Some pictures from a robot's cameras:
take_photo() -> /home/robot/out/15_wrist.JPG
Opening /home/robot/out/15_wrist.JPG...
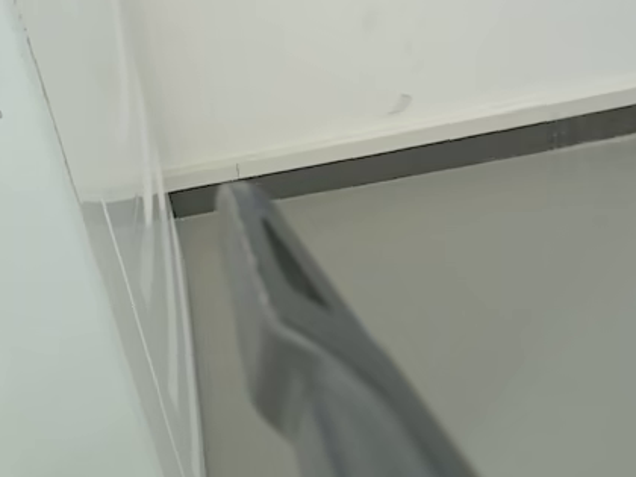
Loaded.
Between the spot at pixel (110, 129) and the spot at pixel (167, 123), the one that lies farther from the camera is the spot at pixel (167, 123).
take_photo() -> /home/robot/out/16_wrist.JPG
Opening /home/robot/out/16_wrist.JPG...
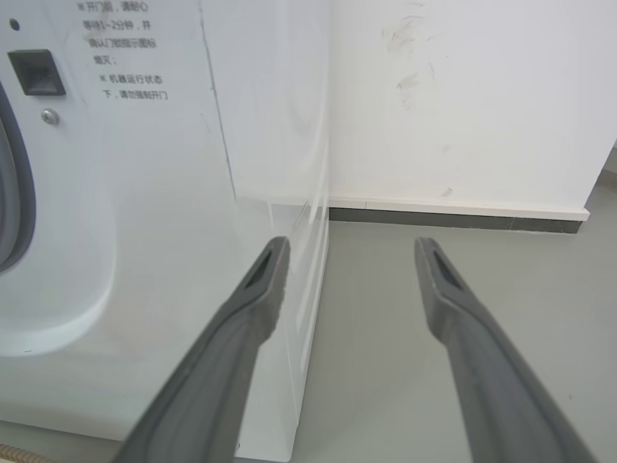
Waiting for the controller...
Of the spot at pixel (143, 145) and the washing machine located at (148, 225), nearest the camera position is the spot at pixel (143, 145).
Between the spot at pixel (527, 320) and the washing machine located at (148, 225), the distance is 69 centimetres.
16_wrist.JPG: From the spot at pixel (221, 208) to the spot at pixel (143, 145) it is 5 centimetres.
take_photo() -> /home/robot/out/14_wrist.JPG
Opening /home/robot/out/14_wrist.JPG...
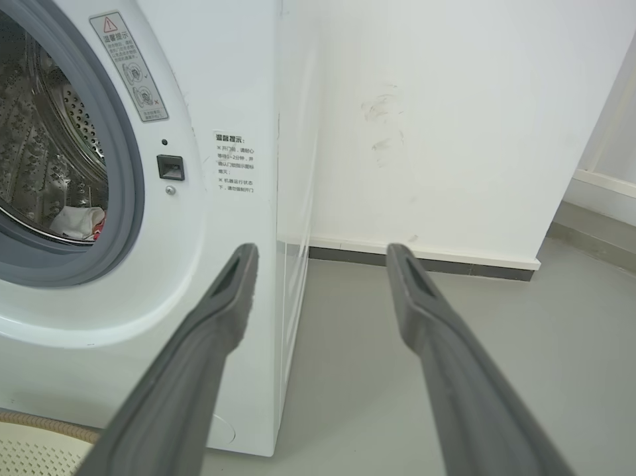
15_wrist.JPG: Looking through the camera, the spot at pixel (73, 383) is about 39 centimetres away.
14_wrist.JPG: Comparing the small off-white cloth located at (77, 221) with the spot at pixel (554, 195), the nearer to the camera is the small off-white cloth located at (77, 221).
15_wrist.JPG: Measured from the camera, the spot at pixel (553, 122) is 106 centimetres away.
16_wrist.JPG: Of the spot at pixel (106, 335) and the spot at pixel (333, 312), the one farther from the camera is the spot at pixel (333, 312).
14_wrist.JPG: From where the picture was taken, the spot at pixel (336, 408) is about 62 centimetres away.
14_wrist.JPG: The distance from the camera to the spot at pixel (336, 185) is 92 centimetres.
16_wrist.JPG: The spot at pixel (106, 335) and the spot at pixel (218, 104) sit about 23 centimetres from each other.
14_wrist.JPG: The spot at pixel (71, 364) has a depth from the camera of 43 centimetres.
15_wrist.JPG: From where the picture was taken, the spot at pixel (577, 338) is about 84 centimetres away.
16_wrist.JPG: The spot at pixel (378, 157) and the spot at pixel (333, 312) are 40 centimetres apart.
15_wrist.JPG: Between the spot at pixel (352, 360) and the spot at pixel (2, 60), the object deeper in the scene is the spot at pixel (2, 60).
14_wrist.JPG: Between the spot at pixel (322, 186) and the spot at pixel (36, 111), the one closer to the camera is the spot at pixel (36, 111).
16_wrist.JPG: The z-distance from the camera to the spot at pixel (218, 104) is 15 centimetres.
